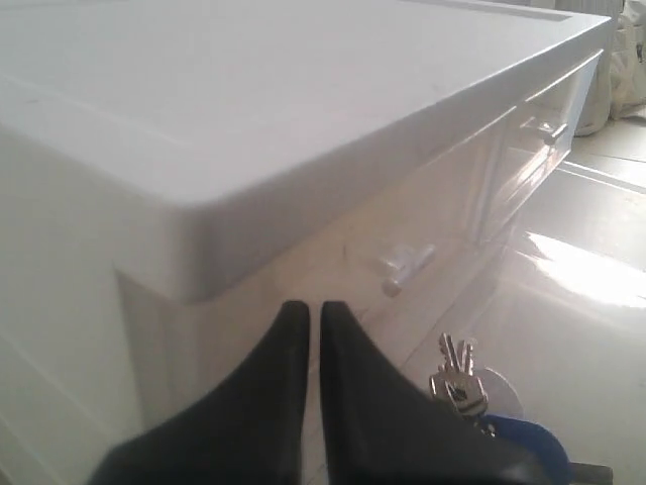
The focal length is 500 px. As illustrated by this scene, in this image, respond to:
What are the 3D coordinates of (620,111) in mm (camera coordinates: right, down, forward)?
(609, -221, 1024)

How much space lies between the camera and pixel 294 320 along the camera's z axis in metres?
0.101

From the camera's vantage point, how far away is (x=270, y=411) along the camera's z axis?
0.222 ft

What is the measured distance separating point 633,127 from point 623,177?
0.939 ft

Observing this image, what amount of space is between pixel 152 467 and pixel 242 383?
0.026 m

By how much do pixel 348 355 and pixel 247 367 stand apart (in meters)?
0.017

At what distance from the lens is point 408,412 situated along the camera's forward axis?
66 mm

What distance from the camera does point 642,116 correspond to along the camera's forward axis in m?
1.018

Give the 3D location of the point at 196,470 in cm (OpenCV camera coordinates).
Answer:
(-1.3, 2.5, 5.0)

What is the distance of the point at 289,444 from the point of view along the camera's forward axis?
0.203 ft

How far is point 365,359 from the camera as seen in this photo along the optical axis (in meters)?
0.084

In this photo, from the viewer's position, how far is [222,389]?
76 millimetres

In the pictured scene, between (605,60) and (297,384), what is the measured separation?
3.364 feet

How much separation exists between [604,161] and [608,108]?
0.193 metres

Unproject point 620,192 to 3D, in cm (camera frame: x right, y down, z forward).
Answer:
(38.2, -3.5, 64.2)

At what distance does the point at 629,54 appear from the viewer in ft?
3.359

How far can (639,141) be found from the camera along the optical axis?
0.881 meters
